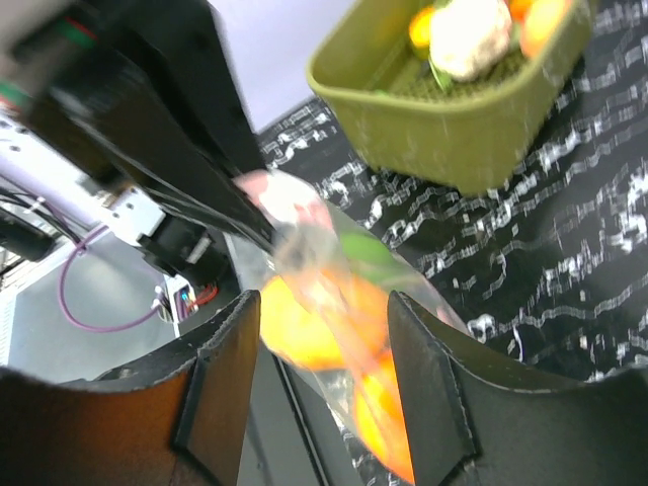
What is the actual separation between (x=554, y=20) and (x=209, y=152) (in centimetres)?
52.4

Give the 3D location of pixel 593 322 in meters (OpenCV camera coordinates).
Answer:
(0.261, 0.074, 0.385)

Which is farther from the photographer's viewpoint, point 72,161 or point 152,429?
point 72,161

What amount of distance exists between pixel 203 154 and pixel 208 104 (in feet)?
0.07

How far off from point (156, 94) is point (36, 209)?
2.599 feet

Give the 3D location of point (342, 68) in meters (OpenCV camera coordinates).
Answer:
(0.020, -0.247, 0.546)

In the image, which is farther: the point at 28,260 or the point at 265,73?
the point at 28,260

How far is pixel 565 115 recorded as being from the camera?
519 mm

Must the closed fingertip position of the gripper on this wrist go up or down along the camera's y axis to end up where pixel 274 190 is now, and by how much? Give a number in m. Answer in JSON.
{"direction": "up", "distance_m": 0.043}

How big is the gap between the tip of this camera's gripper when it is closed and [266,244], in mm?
43

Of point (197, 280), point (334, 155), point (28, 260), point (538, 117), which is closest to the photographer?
point (538, 117)

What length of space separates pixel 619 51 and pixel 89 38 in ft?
2.21

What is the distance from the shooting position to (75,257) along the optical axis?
0.78 m

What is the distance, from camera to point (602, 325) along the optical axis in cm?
38.1

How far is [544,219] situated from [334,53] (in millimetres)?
338

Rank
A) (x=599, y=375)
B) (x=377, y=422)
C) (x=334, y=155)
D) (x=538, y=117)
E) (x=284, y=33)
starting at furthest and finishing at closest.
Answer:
(x=284, y=33)
(x=334, y=155)
(x=538, y=117)
(x=599, y=375)
(x=377, y=422)

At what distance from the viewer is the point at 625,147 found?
1.527 ft

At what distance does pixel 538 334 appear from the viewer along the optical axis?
1.308 ft

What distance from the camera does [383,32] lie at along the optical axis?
59.1cm

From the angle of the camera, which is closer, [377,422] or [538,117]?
[377,422]

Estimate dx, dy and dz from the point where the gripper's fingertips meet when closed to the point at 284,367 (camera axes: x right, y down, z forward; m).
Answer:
(-0.052, 0.128, 0.339)

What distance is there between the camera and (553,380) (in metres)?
0.07

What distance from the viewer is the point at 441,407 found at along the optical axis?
8.1cm

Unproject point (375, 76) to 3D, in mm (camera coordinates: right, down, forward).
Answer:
(72, -263, 607)

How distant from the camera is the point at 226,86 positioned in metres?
0.14

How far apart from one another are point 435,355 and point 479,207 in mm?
451

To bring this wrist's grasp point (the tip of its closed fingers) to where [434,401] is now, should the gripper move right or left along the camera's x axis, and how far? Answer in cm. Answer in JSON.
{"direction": "right", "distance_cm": 2.5}
